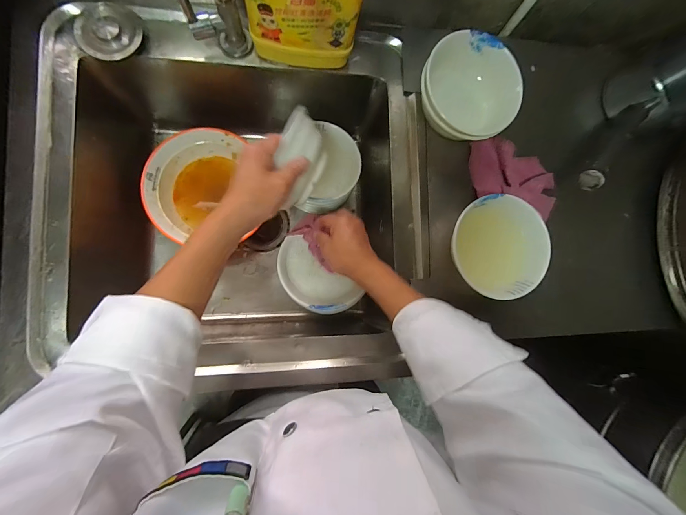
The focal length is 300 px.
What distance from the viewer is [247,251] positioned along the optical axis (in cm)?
63.3

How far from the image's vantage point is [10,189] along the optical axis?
0.386 metres

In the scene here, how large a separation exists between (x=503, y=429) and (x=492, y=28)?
0.626 m

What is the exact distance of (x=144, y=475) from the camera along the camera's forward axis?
8.63 inches

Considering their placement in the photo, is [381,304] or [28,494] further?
[381,304]

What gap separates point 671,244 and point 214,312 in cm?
83.1

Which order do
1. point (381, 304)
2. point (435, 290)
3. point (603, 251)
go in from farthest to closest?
point (603, 251) → point (435, 290) → point (381, 304)

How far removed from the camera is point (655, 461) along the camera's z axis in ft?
1.779

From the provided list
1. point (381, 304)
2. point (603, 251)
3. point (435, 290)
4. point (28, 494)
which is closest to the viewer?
point (28, 494)

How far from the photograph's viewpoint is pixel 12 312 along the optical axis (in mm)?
383

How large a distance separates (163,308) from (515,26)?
677mm

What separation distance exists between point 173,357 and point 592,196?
65.6 cm

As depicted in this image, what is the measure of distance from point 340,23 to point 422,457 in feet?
1.573

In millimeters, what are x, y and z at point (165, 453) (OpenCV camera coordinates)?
(-146, 162, 245)

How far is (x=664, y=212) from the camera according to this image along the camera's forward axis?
1.658ft

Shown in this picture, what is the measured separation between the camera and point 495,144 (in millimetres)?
472

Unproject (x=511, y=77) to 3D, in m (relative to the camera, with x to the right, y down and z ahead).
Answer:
(0.238, -0.254, 0.419)

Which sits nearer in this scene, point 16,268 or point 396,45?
point 16,268

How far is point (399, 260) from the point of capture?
464mm

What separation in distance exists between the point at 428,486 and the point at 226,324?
502 millimetres

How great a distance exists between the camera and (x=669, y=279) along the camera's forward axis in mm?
500

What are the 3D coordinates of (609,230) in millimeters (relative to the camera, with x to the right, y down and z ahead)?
(463, -47, 517)

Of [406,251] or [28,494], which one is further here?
[406,251]
